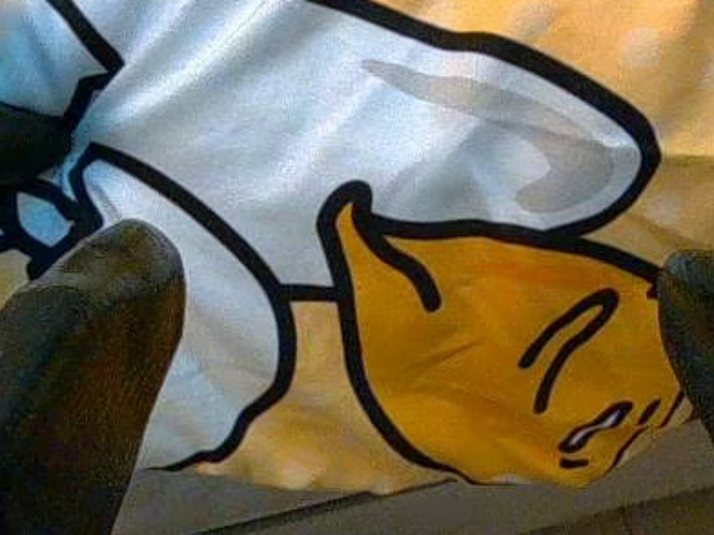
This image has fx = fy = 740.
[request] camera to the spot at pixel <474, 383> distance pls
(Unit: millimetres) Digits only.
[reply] 243
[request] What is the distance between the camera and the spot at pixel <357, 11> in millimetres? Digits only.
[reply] 202
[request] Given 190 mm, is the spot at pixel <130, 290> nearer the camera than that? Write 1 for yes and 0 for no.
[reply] 1
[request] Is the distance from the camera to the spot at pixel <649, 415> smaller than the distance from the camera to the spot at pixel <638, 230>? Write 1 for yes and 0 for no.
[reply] 0
